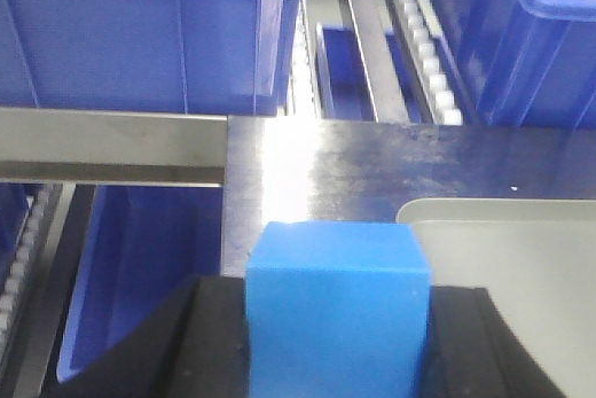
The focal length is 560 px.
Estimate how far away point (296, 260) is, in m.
0.102
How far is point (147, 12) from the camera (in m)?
0.470
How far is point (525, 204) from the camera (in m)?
0.455
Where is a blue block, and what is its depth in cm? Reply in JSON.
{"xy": [337, 289], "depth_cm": 10.1}
